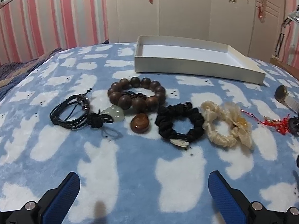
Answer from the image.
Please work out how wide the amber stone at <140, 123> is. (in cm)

Somewhere near 2.5 centimetres.

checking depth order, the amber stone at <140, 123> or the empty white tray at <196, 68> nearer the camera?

The amber stone is nearer the lens.

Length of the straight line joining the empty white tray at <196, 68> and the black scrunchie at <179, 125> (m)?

Around 0.172 metres, point to point.

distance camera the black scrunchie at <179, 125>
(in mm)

Roughly 201 millimetres.

